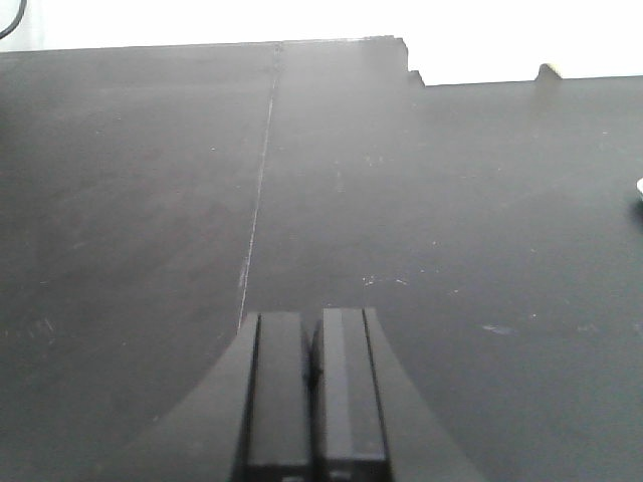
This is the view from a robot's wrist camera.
Depth comparison of point (532,398) and point (493,84): the farther is point (493,84).
From point (302,232) to point (532,398) it is 18.3 cm.
Along the camera's viewing axis, point (587,252) is 33.7 cm out.
In this image, the depth of point (571,27) is roughly 54.8 cm.
The straight-line distance between point (571,27) and point (493,84) is 9.8 cm.
The distance from point (420,303) to point (351,457) is 24.4 cm.
When point (420,303) and point (302,232) are compared by distance to the camera, the closer is point (420,303).
In camera coordinates, point (351,457) has a depth of 7.1 cm.
